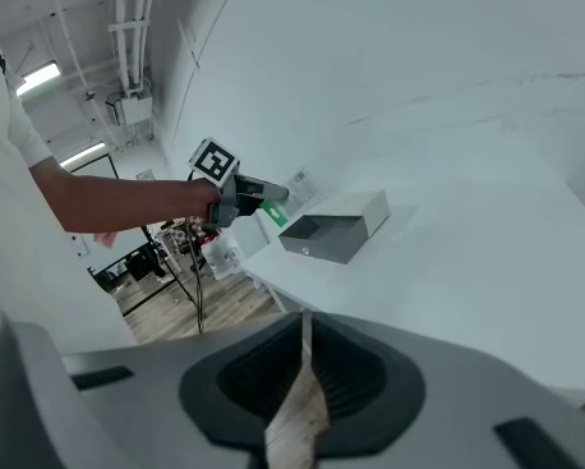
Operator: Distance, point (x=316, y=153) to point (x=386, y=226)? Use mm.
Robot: 581
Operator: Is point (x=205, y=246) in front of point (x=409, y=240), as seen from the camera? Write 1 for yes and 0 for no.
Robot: 0
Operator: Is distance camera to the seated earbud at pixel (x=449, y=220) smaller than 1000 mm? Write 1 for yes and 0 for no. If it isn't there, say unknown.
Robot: unknown
